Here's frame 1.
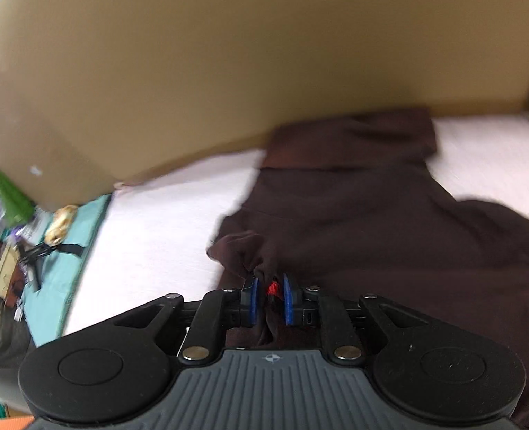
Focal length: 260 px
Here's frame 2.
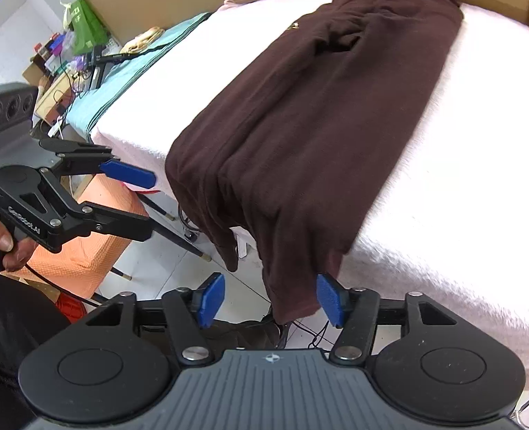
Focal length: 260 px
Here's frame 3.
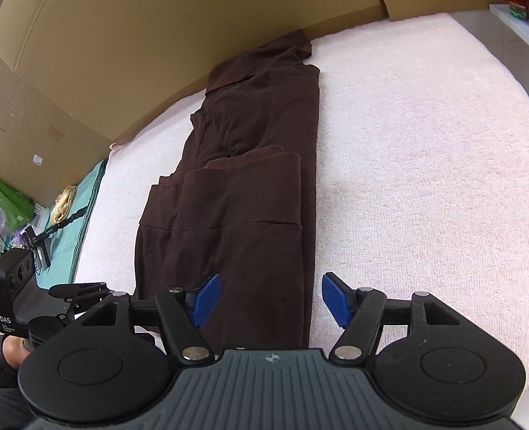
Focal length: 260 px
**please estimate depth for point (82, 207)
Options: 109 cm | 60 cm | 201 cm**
60 cm

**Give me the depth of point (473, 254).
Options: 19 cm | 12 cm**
12 cm

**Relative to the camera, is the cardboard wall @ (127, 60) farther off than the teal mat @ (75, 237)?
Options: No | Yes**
No

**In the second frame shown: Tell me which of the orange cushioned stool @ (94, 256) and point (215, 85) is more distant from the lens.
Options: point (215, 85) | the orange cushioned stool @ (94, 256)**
the orange cushioned stool @ (94, 256)

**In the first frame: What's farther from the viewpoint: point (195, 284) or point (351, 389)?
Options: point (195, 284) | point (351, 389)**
point (195, 284)

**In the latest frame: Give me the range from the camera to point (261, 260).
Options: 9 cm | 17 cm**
17 cm

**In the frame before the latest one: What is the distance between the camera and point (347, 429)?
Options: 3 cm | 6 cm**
3 cm

